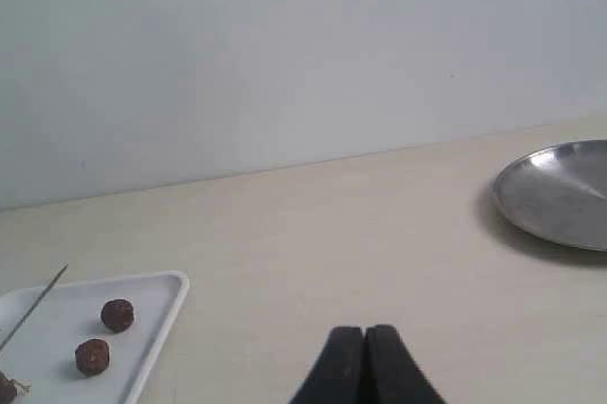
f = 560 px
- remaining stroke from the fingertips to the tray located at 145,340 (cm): 27.4
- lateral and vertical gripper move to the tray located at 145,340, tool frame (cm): 16.2 left / 17.1 down
